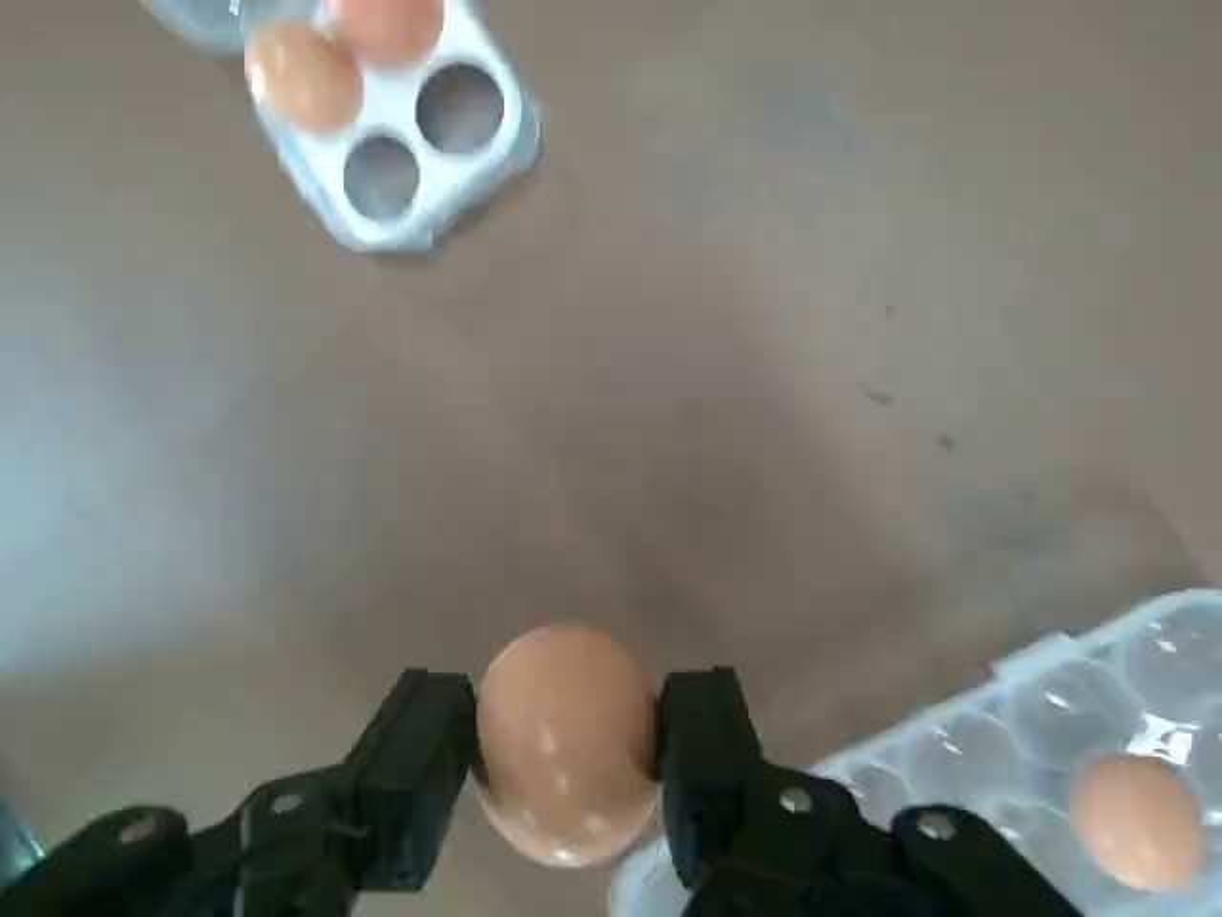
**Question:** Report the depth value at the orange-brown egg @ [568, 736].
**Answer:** 125 millimeters

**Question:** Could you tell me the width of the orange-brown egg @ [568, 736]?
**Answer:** 30 millimeters

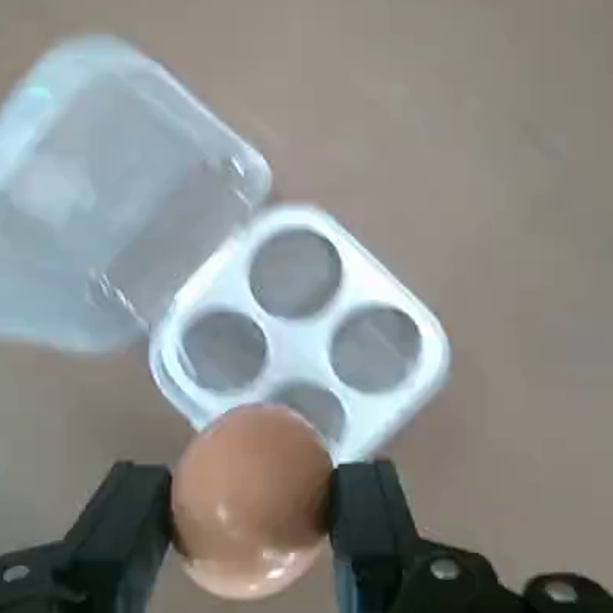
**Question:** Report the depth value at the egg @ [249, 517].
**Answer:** 127 millimeters

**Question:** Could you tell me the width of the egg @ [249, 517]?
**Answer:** 34 millimeters

